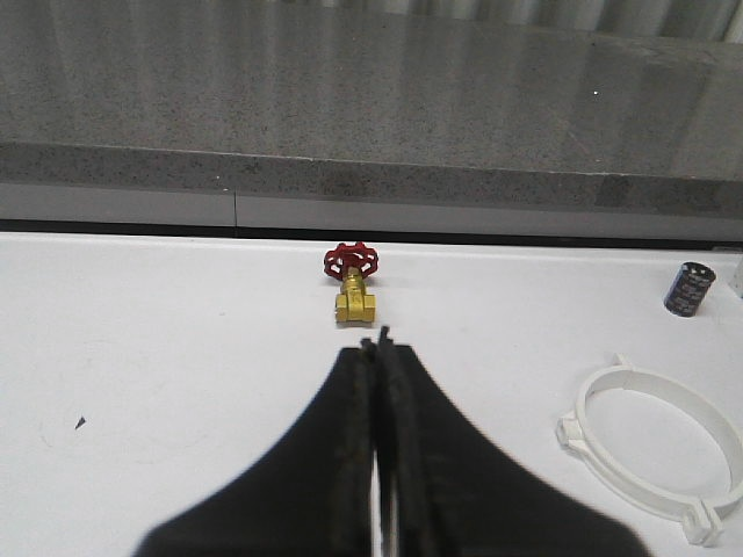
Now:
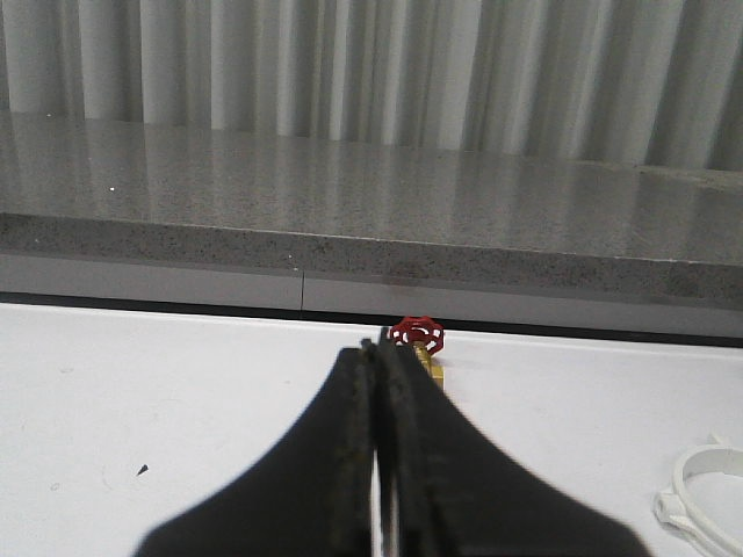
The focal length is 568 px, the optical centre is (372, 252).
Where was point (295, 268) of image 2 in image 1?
[224, 189]
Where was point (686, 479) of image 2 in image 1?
[588, 398]
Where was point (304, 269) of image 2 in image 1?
[234, 189]
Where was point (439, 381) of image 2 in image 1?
[371, 310]
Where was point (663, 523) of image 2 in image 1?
[563, 445]
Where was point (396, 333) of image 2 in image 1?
[330, 258]
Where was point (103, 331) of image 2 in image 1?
[25, 260]
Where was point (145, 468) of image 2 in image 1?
[83, 420]
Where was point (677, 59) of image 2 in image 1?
out of view
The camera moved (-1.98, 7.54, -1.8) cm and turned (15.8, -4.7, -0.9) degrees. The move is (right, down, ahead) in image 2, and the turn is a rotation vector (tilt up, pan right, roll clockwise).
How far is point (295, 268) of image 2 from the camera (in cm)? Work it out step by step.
In image 1: (224, 189)
Lens distortion: small
Corrected for the turn = (224, 189) rotated by (-15.8, 4.7, 0.9) degrees = (272, 345)
Disparity in y = 345 - 268 = 77 px
Pixels from centre = 345 - 252 = 93 px
Depth = (focal length * move down - pixels from centre * move ahead) / disparity = (568 * 7.54 - 93 * (-1.8)) / 77 = (4282.72 - (-167.4)) / 77 = 4450.12 / 77 = 57.8 cm
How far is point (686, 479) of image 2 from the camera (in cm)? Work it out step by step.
In image 1: (588, 398)
Lens distortion: small
Corrected for the turn = (588, 398) rotated by (-15.8, 4.7, 0.9) degrees = (671, 597)
Disparity in y = 597 - 479 = 118 px
Pixels from centre = 597 - 252 = 345 px
Depth = (focal length * move down - pixels from centre * move ahead) / disparity = (568 * 7.54 - 345 * (-1.8)) / 118 = (4282.72 - (-621)) / 118 = 4903.72 / 118 = 41.6 cm
